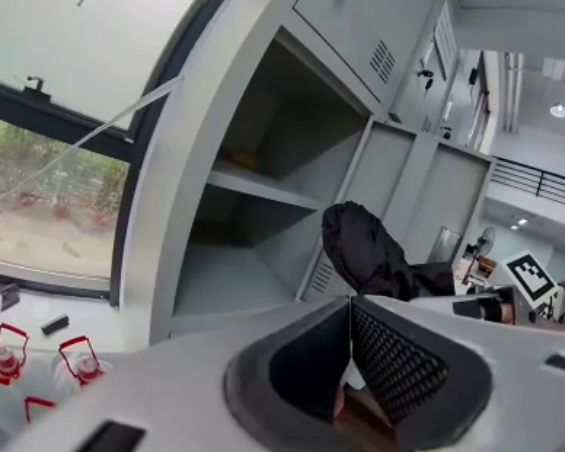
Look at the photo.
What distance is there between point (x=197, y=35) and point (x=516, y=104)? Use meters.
Approximately 6.459 m.
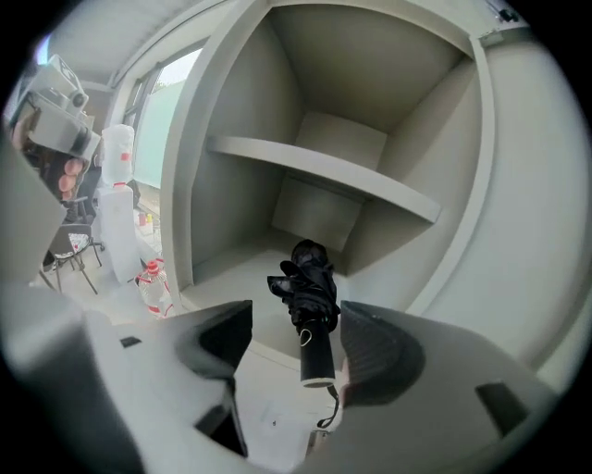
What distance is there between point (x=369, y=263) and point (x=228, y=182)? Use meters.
Approximately 0.295 m.
